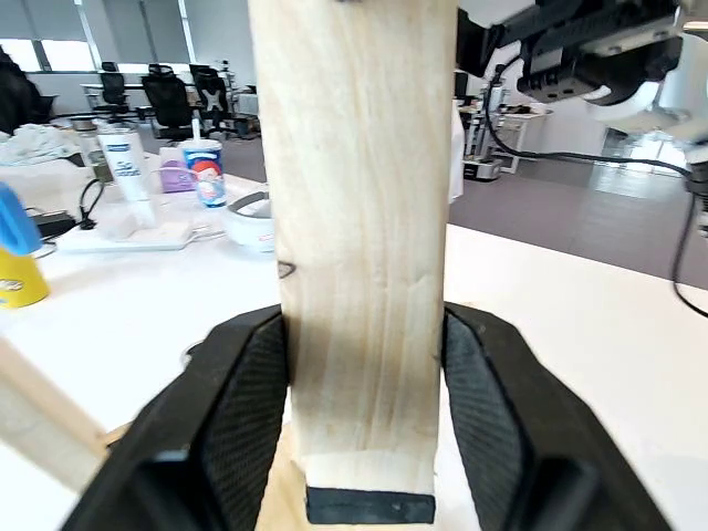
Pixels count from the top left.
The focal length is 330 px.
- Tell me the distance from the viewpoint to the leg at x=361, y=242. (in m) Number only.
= 0.080
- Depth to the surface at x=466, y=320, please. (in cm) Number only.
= 7.7
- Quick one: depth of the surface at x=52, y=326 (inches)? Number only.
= 18.0
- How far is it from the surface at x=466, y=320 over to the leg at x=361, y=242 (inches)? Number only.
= 1.2
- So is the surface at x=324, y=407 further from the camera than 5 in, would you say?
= nope
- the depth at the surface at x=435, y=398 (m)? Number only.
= 0.089
